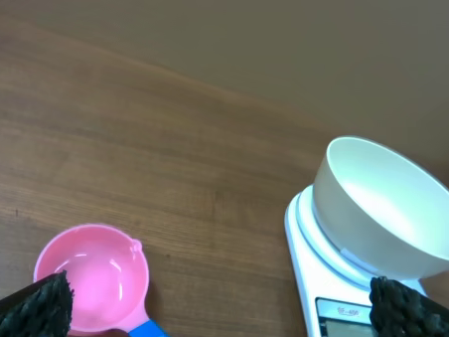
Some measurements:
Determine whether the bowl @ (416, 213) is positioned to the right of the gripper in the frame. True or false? True.
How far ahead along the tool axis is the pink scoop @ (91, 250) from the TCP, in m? 0.122 m.
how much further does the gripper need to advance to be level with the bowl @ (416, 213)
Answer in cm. 24.5 cm.
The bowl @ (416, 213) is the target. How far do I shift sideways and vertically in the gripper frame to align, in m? 0.218 m to the right / 0.126 m down.
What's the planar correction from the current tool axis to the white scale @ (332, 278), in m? 0.101 m to the right / 0.150 m down.
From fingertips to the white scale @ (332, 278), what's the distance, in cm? 24.5 cm.
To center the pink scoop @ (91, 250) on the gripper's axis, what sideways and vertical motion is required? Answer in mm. 102 mm to the left / 81 mm down.
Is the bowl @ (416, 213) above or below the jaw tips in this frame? Above.
